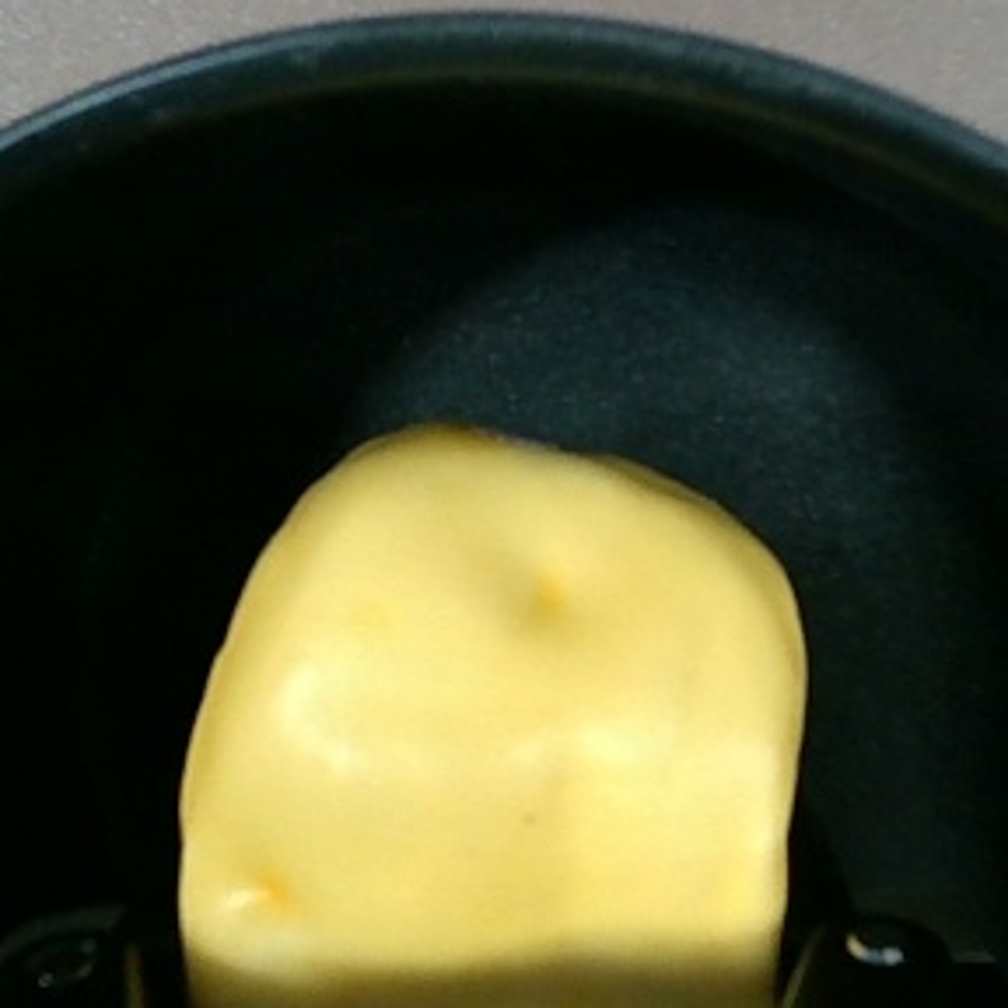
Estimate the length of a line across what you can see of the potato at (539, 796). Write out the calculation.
Actual span ≈ 5.4 cm
Edges: (180, 796), (792, 796)
Span in pixels = 792 - 180 = 612 px
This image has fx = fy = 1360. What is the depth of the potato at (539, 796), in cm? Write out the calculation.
Depth = focal length × actual span / span in pixels = 1360 × 5.4 / 612 = 12.0 cm
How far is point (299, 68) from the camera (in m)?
0.102
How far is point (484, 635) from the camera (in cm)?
11.8
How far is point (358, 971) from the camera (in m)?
0.114
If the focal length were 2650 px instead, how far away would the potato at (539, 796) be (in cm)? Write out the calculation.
Depth = focal length × actual span / span in pixels = 2650 × 5.4 / 612 = 23.4 cm
